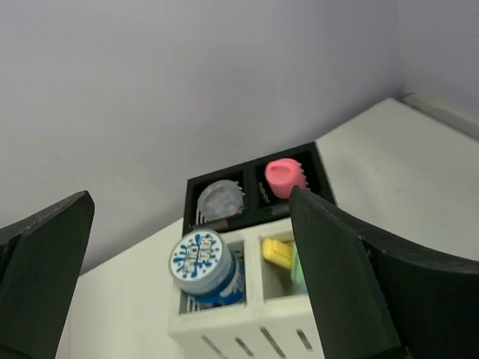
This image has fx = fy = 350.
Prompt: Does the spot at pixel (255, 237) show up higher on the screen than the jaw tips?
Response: No

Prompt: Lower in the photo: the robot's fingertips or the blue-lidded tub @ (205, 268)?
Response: The blue-lidded tub @ (205, 268)

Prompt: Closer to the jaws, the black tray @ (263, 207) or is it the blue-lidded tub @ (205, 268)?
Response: The blue-lidded tub

